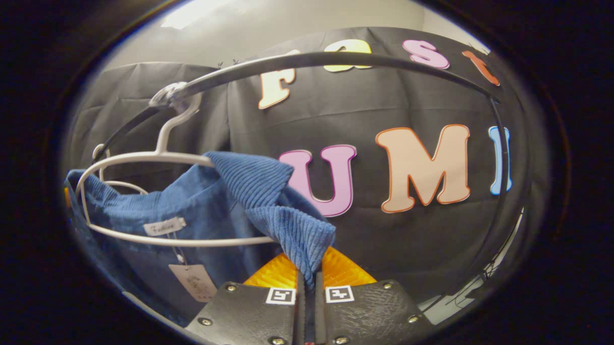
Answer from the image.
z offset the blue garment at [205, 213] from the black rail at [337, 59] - 0.9 in
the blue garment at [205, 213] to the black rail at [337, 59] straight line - 8.2 in
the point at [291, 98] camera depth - 24.9 in
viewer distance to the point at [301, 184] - 25.5 in
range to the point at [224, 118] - 31.2 in
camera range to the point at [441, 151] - 15.2 in
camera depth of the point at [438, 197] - 16.2 in
